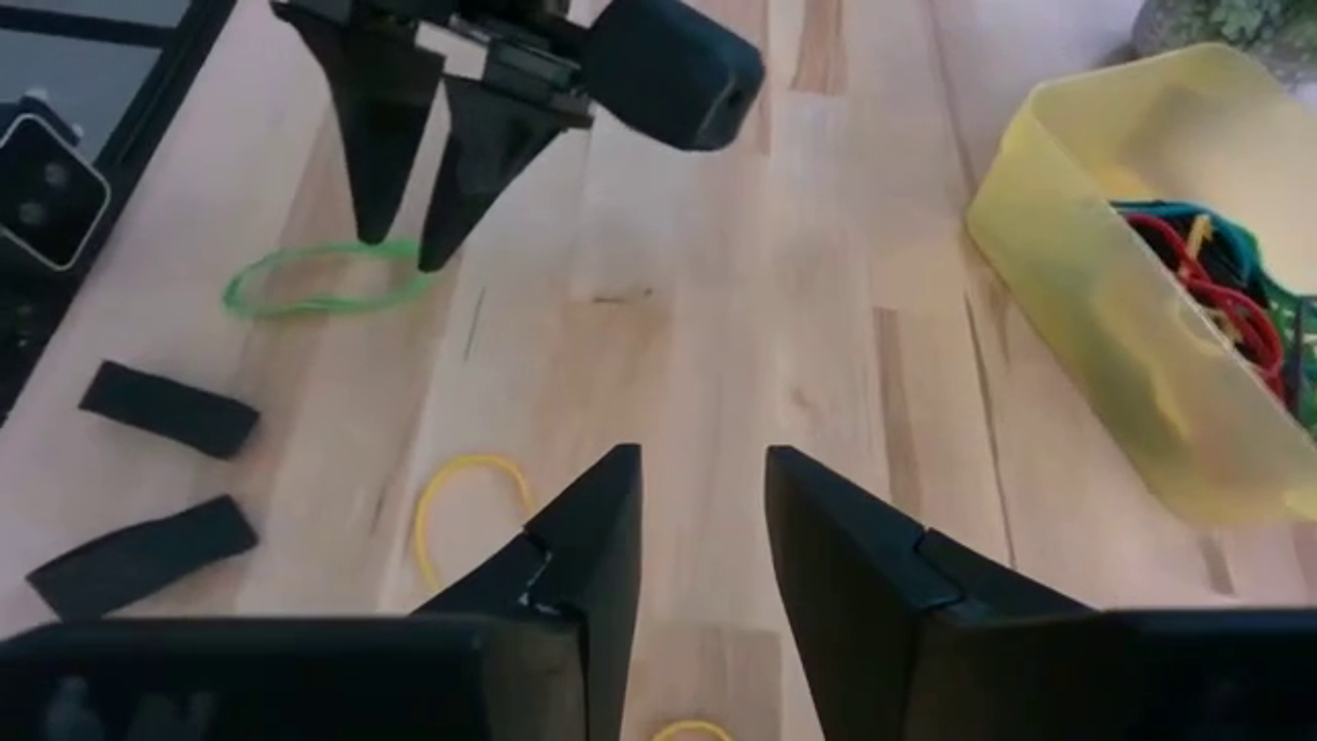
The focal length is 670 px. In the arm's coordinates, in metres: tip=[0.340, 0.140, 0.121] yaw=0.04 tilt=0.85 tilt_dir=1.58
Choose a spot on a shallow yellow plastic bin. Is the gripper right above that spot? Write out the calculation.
Shallow yellow plastic bin: pixel (1178, 126)
Spot straight below the gripper: (670, 606)
Error right in the image ≈ 0.244 m
Error up in the image ≈ 0.217 m
Image right, in the arm's axes = (cos(yaw), sin(yaw)) = (cos(0.04), sin(0.04)) = (0.999, 0.040)
Image up, in the arm's axes = (-sin(yaw), cos(yaw)) = (-0.040, 0.999)
Move = error right * image right + error up * image up = 0.244 * (0.999, 0.040) + 0.217 * (-0.040, 0.999) = (0.235, 0.227) m
Target = tip + move = (0.340, 0.140) + (0.235, 0.227) = (0.575, 0.367) m
Length of the move = sqrt(0.235^2 + 0.227^2) = 0.327 m
Lined up (within 0.02 m)? 0.327 >= 0.02, so no
